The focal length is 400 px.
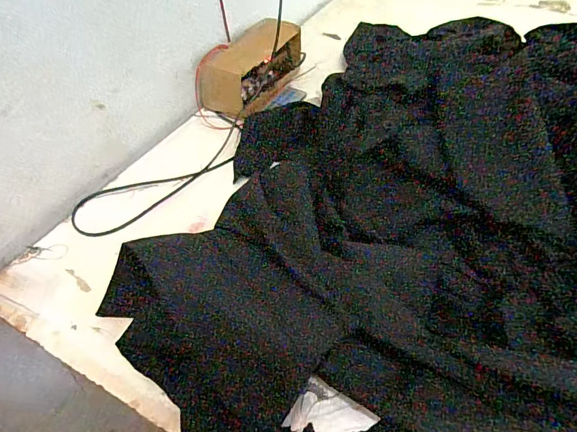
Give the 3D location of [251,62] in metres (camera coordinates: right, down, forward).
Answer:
(-0.053, -0.218, 0.565)

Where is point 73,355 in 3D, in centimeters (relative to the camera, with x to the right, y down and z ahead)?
(-19.9, 12.9, 36.8)

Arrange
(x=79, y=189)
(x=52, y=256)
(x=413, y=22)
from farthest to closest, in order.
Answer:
(x=413, y=22) > (x=79, y=189) > (x=52, y=256)

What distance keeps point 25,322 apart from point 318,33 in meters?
0.68

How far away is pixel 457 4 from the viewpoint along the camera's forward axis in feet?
2.84

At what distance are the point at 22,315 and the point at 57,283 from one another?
4.2 cm

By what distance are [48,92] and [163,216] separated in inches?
6.89

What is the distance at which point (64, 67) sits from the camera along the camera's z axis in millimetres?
420

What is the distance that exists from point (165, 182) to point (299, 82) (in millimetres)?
282

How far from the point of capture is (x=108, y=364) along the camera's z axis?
0.36m

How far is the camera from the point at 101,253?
44.1 centimetres

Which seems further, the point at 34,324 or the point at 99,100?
the point at 99,100

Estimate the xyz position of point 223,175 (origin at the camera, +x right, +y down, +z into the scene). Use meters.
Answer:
(-0.084, -0.053, 0.518)

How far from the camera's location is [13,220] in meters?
0.42

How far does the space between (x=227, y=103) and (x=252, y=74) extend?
0.07 metres

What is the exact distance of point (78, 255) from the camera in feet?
1.44

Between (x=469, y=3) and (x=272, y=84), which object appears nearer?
(x=272, y=84)

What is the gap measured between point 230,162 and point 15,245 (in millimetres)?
260

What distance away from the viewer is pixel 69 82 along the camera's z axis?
16.93 inches

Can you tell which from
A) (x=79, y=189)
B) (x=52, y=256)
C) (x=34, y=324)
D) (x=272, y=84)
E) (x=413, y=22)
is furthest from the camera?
(x=413, y=22)

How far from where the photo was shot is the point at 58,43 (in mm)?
407

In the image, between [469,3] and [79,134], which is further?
[469,3]

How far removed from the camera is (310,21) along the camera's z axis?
80.0 cm
